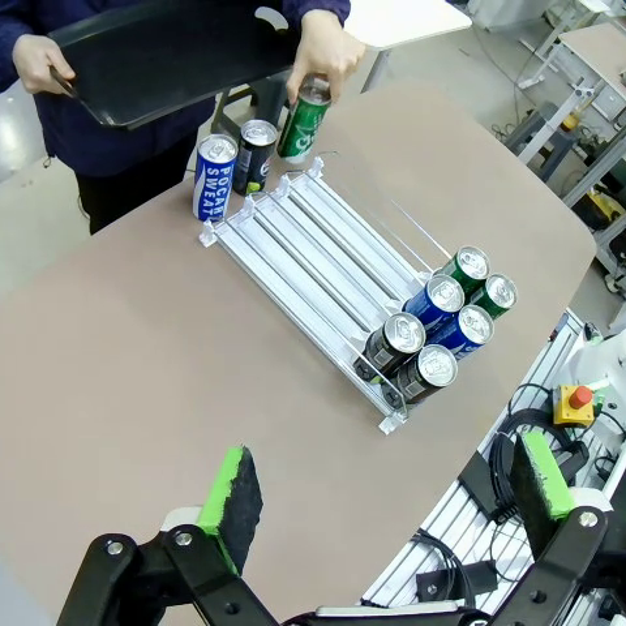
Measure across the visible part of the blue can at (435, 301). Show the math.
Physical size ≈ 4.7 cm
Opposite edges: (423, 289), (451, 317)
Size in the image = √((451 - 423)² + (317 - 289)²) = 40 px
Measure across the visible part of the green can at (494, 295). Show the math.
Physical size ≈ 4.7 cm
Opposite edges: (483, 285), (510, 308)
Size in the image = √((510 - 483)² + (308 - 285)²) = 35 px
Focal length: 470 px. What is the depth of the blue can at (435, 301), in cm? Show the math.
Depth = focal length × physical size / size in the image = 470 × 4.7 / 40 = 55.2 cm
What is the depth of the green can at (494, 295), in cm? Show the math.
Depth = focal length × physical size / size in the image = 470 × 4.7 / 35 = 63.1 cm
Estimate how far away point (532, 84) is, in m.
3.108
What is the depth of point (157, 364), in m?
0.557
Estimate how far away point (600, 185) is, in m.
2.486
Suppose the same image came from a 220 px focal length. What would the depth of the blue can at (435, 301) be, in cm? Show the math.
Depth = focal length × physical size / size in the image = 220 × 4.7 / 40 = 25.9 cm
